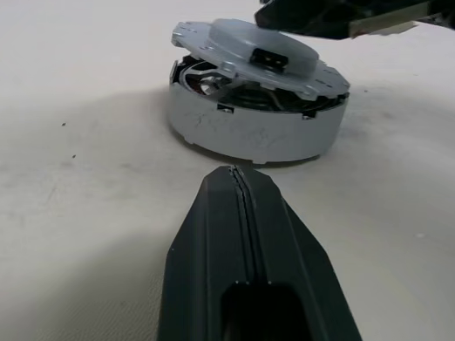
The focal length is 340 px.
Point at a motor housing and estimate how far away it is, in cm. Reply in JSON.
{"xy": [252, 126], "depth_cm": 12.9}
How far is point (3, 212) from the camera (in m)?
0.11
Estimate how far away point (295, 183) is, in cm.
13.3
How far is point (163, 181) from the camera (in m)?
0.13
